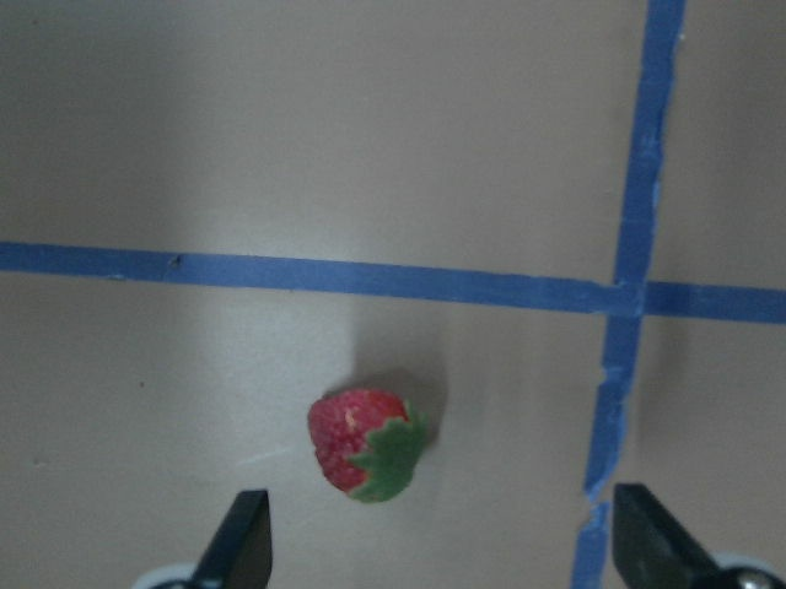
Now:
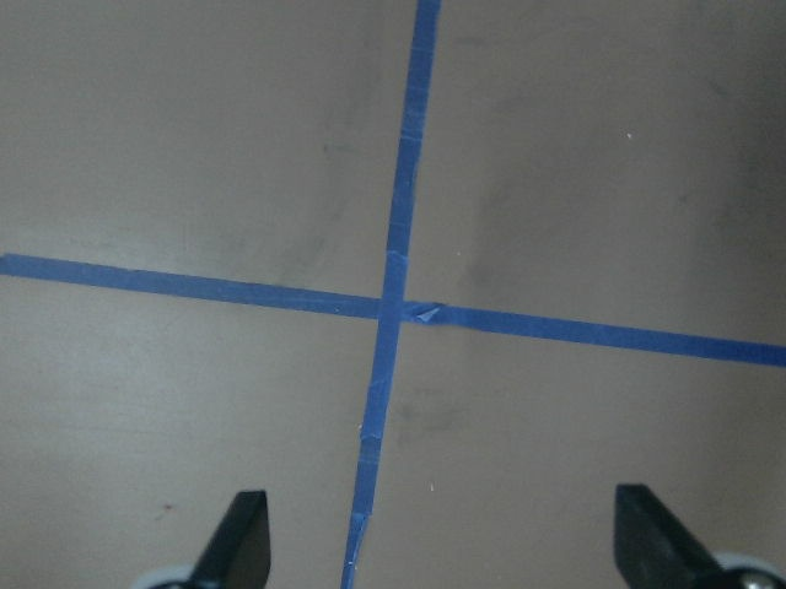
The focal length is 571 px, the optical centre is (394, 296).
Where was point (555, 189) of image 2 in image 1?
out of view
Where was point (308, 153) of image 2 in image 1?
out of view
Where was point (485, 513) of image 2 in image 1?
out of view
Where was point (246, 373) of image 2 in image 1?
out of view
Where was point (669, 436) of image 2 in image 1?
out of view
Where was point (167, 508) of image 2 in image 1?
out of view
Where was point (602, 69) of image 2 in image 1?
out of view
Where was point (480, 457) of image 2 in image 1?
out of view
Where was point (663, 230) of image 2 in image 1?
out of view
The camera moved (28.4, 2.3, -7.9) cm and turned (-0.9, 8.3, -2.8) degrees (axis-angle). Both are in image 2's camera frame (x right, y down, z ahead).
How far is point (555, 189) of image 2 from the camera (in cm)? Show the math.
Match in image 1: out of view, so can't triangulate
Depth by eye ≈ 25.0 cm
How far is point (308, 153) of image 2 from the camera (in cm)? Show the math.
Match in image 1: out of view, so can't triangulate
Depth by eye ≈ 24.6 cm
